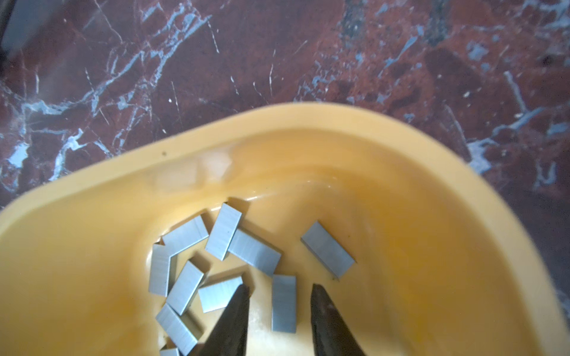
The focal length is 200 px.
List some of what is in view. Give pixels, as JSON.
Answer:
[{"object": "yellow tray", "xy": [432, 200]}]

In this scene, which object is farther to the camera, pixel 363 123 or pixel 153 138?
pixel 153 138

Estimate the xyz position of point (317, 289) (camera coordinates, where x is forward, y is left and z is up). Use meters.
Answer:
(0.087, -0.017, -0.045)

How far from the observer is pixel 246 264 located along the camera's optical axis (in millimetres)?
110

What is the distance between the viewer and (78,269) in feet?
0.295

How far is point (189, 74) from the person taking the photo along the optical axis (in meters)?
0.126

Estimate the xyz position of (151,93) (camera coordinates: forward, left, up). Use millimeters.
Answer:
(131, 82, 53)

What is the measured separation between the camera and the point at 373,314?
9.9 cm

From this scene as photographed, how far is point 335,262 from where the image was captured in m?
0.101

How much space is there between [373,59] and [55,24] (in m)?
0.224

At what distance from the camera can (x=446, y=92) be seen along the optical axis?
100 mm

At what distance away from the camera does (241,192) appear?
0.364 ft

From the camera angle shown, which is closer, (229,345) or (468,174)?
(468,174)

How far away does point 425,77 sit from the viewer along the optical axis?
102 millimetres

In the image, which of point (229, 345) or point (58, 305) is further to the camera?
point (58, 305)

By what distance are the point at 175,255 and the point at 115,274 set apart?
2.9 centimetres

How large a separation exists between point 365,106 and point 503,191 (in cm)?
7.3

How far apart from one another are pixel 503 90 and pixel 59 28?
28.0cm
